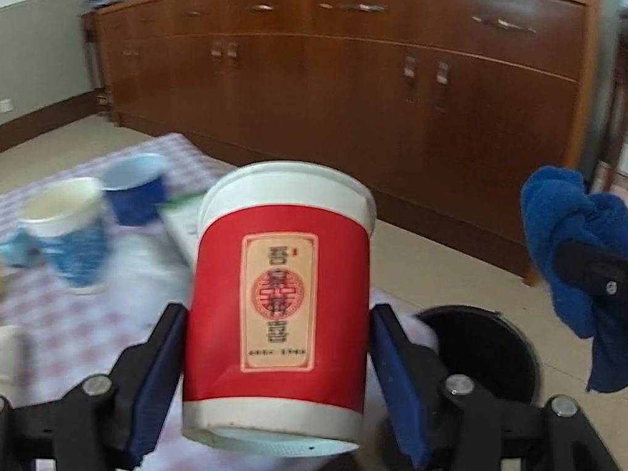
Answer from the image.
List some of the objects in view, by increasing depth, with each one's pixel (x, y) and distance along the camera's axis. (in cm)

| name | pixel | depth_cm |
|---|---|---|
| blue and white paper cup | [66, 219] | 25.8 |
| blue bowl | [134, 186] | 36.0 |

